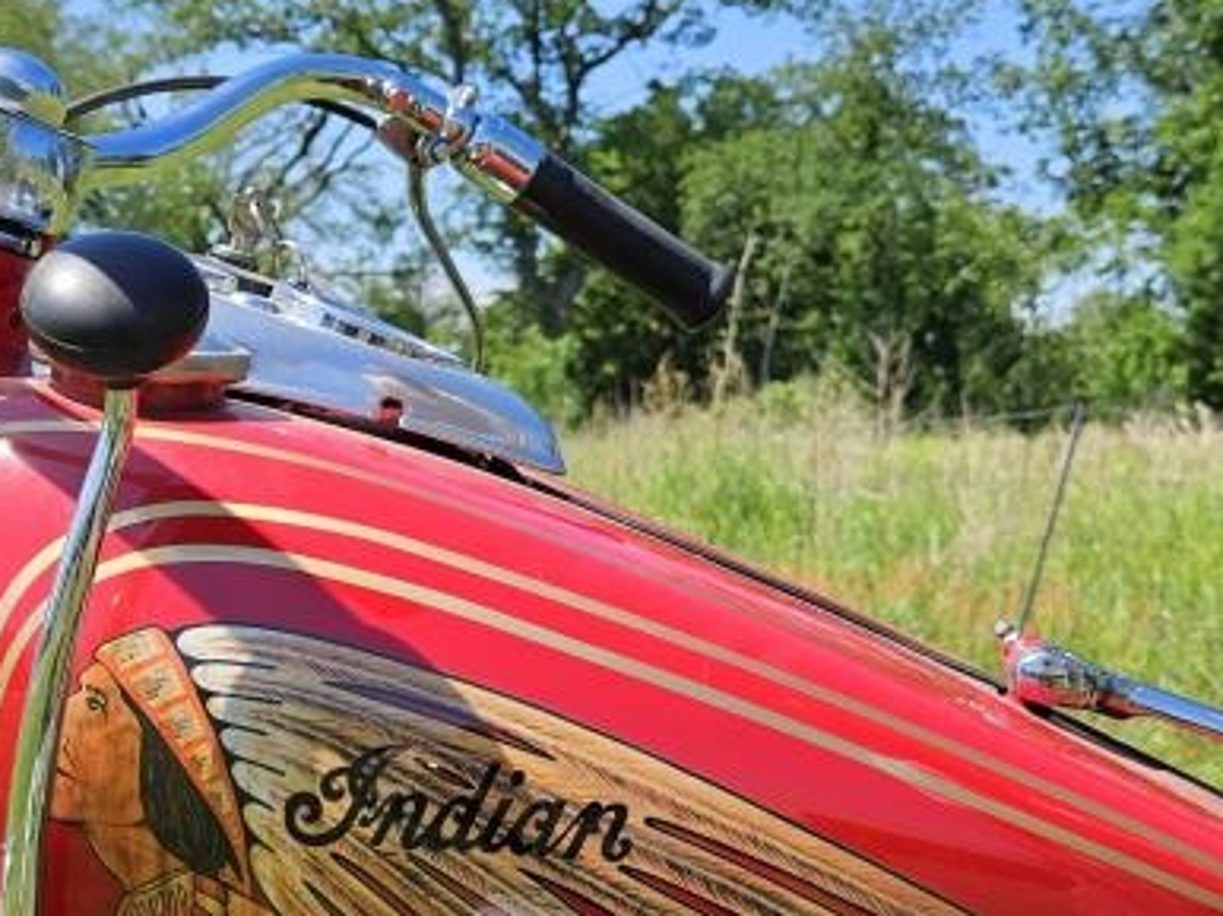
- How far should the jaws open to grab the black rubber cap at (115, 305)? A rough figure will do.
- 57 mm
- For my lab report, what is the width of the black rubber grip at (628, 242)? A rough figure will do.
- 32 mm
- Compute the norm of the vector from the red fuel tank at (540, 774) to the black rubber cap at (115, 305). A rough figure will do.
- 211 mm
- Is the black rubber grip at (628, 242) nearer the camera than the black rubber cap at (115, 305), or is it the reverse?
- the black rubber cap
